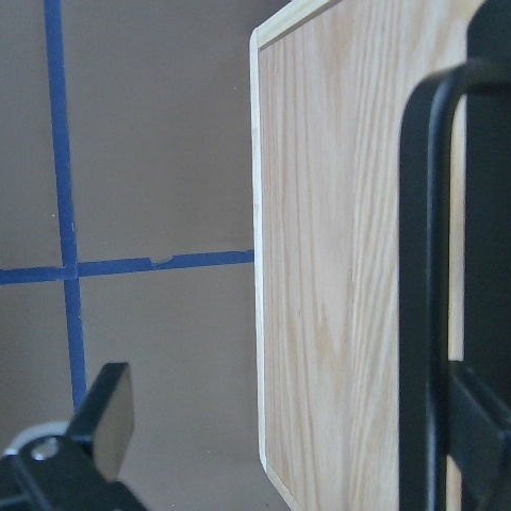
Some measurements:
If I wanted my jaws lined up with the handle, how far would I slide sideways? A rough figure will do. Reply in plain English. 38mm to the right or so.
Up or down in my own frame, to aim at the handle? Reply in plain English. Up, in its own frame.
